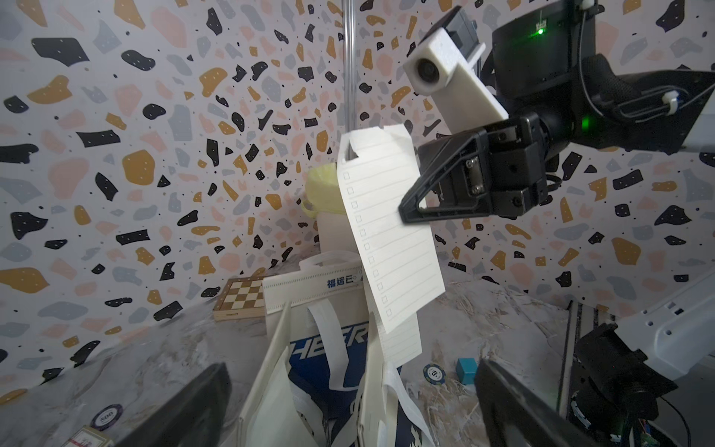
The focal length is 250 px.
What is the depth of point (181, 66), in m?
0.509
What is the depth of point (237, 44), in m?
0.575
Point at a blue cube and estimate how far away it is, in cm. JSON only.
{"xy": [465, 364], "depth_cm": 44.7}
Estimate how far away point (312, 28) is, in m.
0.703
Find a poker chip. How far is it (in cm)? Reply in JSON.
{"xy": [433, 371], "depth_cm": 46.5}
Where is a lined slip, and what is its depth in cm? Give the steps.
Pixel: (396, 247)
Endpoints: (367, 129), (412, 314)
Span in the image = sqrt((412 - 367)**2 + (314 - 129)**2) = 190 px
Actual span ~ 13.3 cm
Depth = focal length * actual span / span in the image = 250 * 13.3 / 190 = 17.5 cm
